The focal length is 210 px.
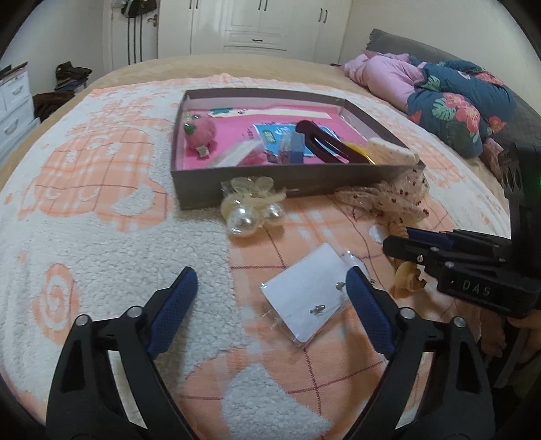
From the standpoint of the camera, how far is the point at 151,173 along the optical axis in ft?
0.601

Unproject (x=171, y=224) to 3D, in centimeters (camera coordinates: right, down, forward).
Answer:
(-7.3, 0.7, 14.3)

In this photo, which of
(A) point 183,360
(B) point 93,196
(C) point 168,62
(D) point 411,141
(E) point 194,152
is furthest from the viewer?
(C) point 168,62

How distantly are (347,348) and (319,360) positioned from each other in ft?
0.064

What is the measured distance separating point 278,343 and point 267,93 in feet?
1.155

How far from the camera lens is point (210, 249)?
5.29 inches

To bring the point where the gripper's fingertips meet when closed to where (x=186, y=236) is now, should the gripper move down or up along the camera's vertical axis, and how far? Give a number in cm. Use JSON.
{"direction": "up", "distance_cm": 2.0}

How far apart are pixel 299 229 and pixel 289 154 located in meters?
0.072

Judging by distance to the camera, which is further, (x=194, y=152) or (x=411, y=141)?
(x=411, y=141)

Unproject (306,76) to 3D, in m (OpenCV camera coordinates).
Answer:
(0.154, -0.589, 0.732)

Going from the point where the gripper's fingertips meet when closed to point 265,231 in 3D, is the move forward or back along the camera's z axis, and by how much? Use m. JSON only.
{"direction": "forward", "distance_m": 0.023}

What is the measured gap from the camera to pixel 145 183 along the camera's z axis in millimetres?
172

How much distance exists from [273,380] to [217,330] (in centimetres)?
4.1

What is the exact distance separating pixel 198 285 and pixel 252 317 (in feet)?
0.121

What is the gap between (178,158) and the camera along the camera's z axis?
0.173m

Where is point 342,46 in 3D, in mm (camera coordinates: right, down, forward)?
(1011, -2364, 2070)

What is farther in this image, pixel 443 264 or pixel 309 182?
pixel 309 182

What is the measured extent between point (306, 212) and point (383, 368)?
0.138 m

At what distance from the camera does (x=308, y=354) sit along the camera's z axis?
9.6 cm

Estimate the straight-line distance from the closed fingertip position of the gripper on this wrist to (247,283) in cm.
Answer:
1.7

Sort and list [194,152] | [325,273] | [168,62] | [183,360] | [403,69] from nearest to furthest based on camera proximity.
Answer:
[183,360] → [325,273] → [194,152] → [403,69] → [168,62]

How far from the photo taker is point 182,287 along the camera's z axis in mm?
92

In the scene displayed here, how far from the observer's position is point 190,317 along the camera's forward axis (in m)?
0.101

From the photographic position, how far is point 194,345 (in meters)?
0.090

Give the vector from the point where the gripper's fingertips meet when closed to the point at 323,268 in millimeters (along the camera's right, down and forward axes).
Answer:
(34, -1, -3)

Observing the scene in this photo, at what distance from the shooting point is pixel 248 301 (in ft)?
0.375
